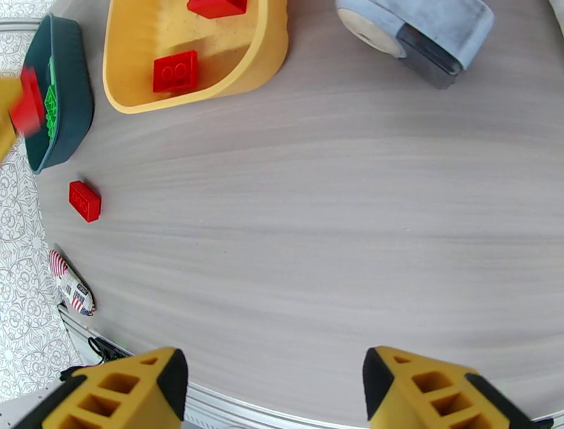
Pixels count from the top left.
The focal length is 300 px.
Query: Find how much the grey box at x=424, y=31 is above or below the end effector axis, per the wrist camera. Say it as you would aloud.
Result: twelve centimetres up
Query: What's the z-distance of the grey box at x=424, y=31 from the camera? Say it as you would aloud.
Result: eleven centimetres
